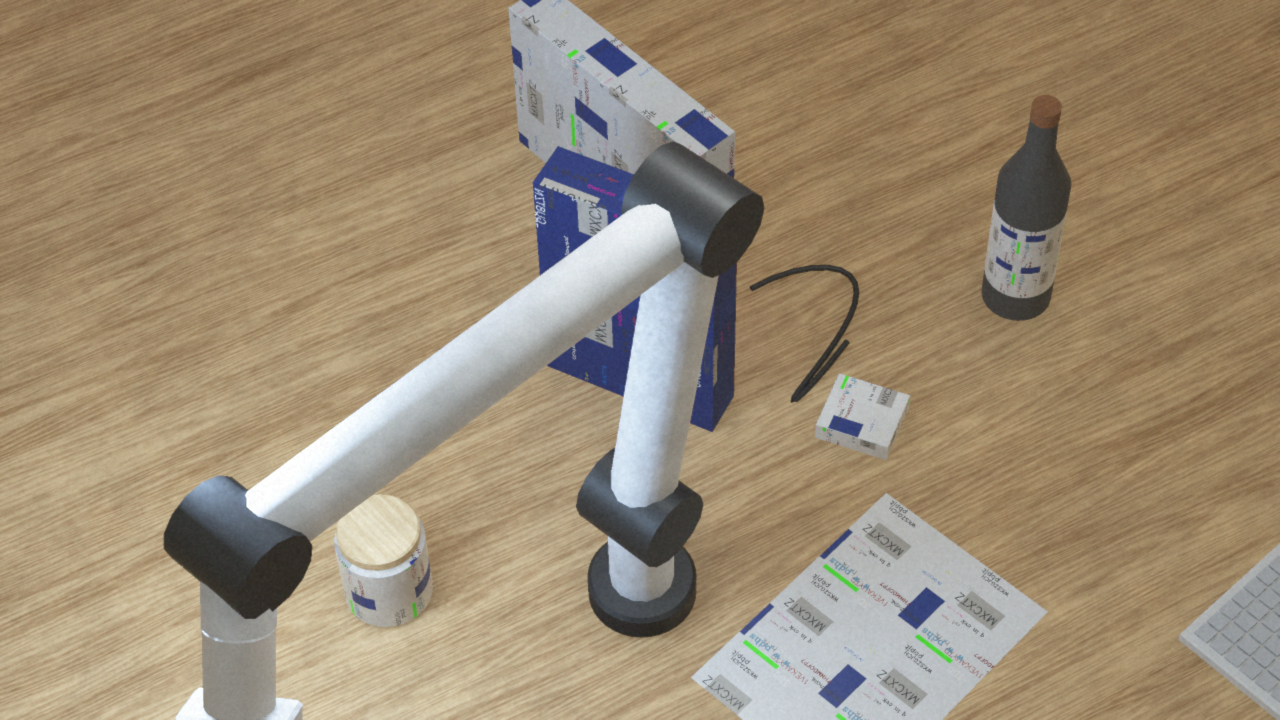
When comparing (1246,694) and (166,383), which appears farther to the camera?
(166,383)

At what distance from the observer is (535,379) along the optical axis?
8.919 feet

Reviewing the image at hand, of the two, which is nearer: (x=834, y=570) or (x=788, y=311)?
(x=834, y=570)

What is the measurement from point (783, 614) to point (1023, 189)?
19.66 inches

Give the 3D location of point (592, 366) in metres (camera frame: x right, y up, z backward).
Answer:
(-0.050, -0.007, -2.686)

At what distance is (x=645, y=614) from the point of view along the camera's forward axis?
2.500m

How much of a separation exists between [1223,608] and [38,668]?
1.174 metres

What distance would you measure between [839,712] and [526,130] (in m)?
0.804

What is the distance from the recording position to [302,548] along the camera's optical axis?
2078mm

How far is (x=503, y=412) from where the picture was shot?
2693mm

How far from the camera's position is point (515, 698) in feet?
8.154

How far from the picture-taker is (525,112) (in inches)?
112.87

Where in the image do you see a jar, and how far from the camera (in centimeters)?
[384, 561], 244.4 centimeters

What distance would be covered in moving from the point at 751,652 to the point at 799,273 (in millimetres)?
485

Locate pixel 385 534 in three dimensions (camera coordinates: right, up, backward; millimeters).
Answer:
(-247, -169, -2462)

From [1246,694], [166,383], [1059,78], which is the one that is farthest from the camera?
[1059,78]

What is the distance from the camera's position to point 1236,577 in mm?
2555

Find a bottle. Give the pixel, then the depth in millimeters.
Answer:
[1028, 220], 2621 millimeters

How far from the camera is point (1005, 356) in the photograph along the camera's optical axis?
2.726 m
